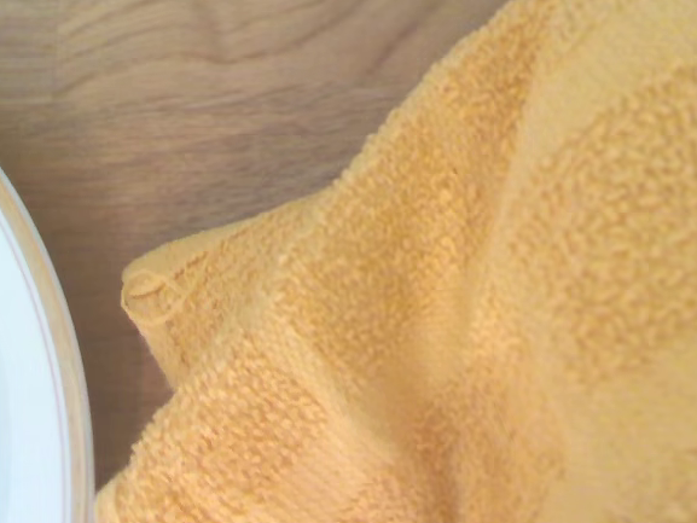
The distance between the lens and the surface at (115, 451) is 18.4 cm.
The distance between the lens and the surface at (89, 10) is 20.1 cm.
The distance between the lens and the surface at (35, 458) is 16.2 cm.
The distance between the lens and the surface at (242, 96) is 19.0 cm.
The distance between the lens and the surface at (225, 158) is 18.8 cm.
The distance between the lens and the surface at (234, 94) is 19.0 cm.
